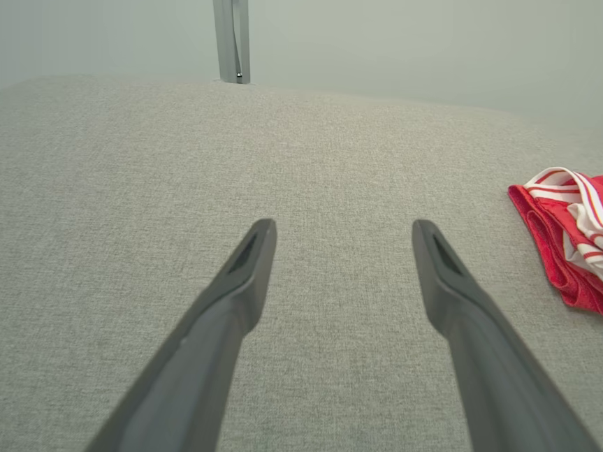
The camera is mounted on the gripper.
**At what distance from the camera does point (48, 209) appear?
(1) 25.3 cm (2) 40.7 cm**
(1) 25.3 cm

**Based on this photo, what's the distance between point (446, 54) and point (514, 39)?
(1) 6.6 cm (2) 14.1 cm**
(2) 14.1 cm

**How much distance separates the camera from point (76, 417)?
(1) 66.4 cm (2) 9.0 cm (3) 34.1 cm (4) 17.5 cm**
(4) 17.5 cm

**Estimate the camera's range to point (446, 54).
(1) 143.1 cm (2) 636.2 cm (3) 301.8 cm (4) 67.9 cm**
(4) 67.9 cm

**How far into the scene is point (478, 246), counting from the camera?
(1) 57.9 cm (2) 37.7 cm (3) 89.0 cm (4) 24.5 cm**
(4) 24.5 cm

